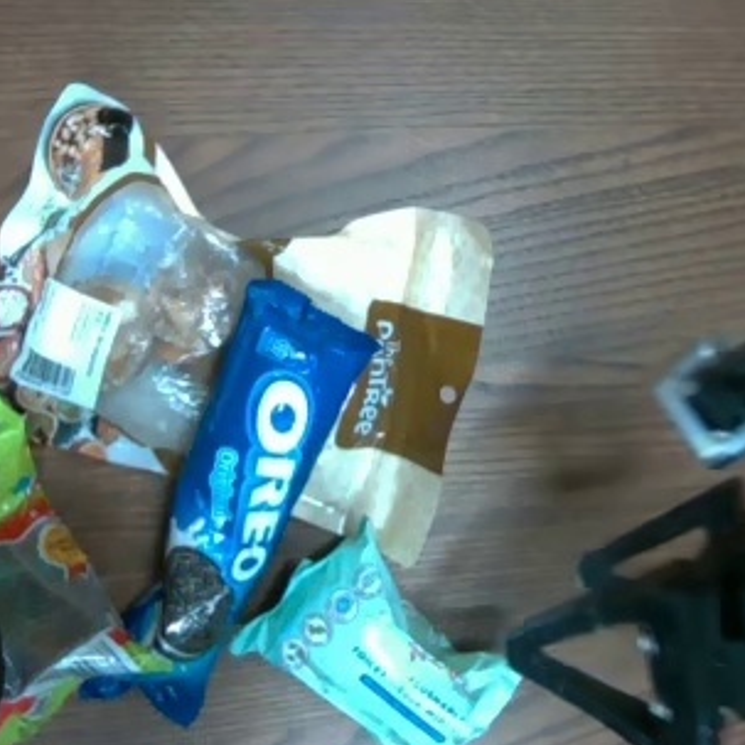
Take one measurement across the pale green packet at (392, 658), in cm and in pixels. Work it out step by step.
Actual span ≈ 11.0 cm
Endpoints: (292, 581), (485, 729)
Apparent span = √((485 - 292)² + (729 - 581)²) = 243 px
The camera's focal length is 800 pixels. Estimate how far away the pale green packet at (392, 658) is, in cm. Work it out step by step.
Depth = focal length · actual span / apparent span = 800 · 11.0 / 243 = 36.2 cm
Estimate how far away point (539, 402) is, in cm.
40.8
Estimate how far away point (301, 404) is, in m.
0.321
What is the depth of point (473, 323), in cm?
34.6
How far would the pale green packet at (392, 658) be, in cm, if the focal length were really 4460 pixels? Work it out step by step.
Depth = focal length · actual span / apparent span = 4460 · 11.0 / 243 = 201.9 cm
